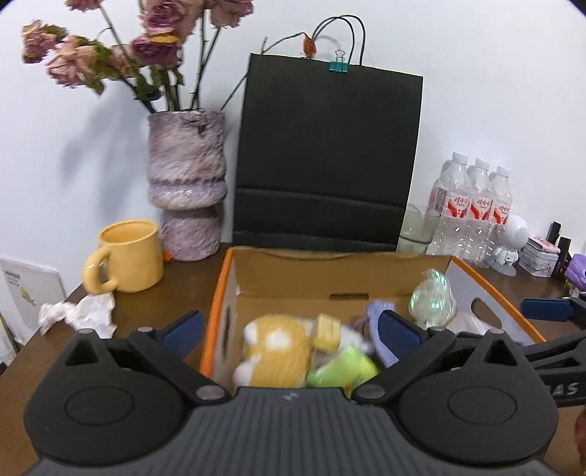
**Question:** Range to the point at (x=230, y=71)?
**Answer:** approximately 40.5cm

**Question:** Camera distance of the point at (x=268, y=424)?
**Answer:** approximately 4.8cm

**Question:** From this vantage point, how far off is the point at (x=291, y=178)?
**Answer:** approximately 38.0cm

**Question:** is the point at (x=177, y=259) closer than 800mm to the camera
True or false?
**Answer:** true

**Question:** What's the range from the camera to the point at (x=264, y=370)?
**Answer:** approximately 18.9cm

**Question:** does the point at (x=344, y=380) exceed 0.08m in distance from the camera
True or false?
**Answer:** true

